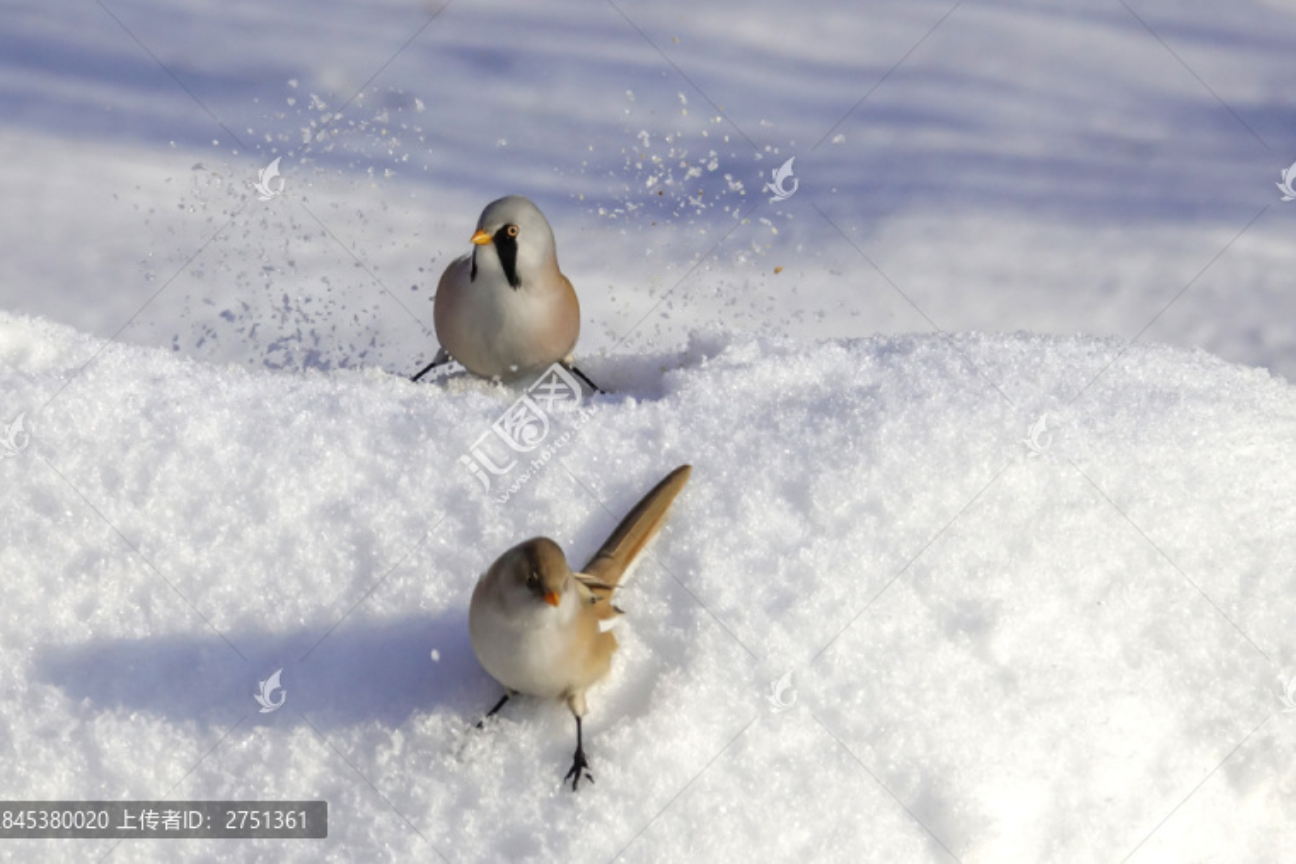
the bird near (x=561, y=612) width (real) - 57 millimeters.
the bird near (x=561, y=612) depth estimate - 750 millimeters.
